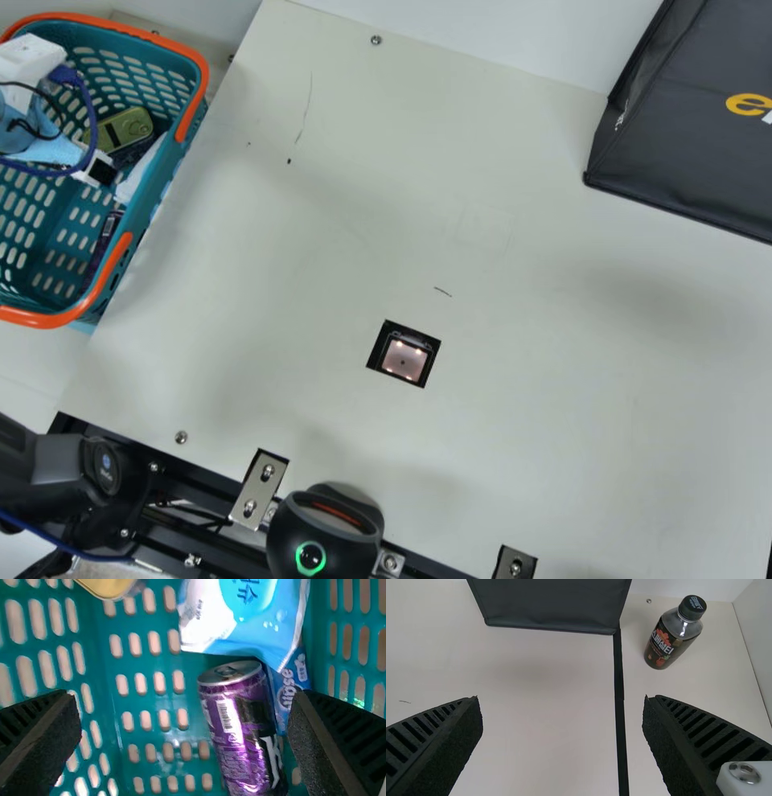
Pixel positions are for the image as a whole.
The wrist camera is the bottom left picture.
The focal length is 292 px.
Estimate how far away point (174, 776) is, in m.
0.293
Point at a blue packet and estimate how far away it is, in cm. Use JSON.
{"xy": [290, 684], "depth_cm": 24.2}
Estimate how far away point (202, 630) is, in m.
0.217
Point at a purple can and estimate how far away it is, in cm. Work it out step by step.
Pixel: (246, 752)
Edges: (218, 761), (278, 746)
Size in the image = √((278 - 218)² + (761 - 746)²) = 62 px
Real size ≈ 5.0 cm
Depth = focal length × real size / size in the image = 292 × 5.0 / 62 = 23.5 cm
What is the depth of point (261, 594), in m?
0.201
